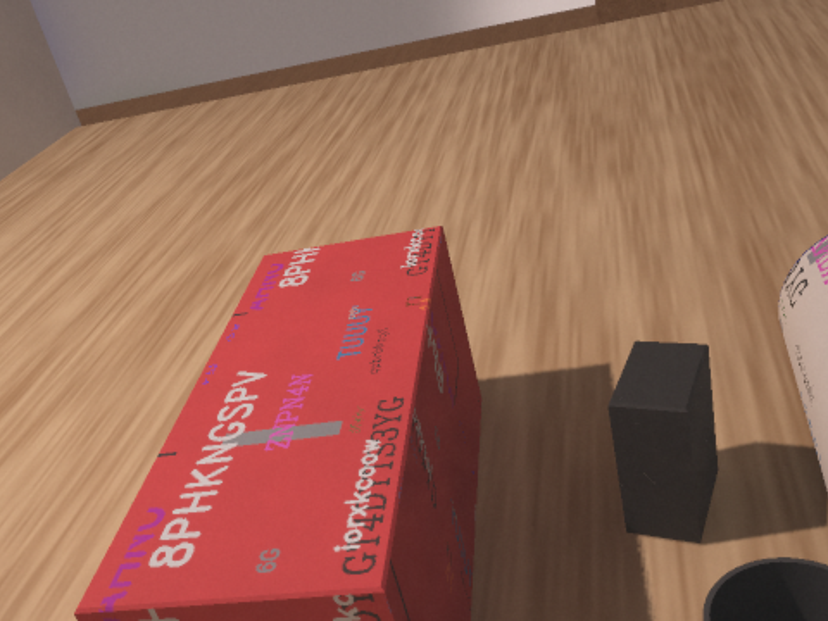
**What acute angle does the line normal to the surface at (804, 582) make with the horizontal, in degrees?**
0°

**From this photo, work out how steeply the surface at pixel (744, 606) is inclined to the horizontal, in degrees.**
89°

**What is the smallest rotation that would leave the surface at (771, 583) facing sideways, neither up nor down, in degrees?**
0°

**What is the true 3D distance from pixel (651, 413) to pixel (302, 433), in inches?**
4.0 inches

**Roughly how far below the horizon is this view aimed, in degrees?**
28°

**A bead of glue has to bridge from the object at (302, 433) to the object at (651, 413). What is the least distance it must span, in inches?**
2.0 inches

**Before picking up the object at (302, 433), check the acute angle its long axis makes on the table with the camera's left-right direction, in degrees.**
84°

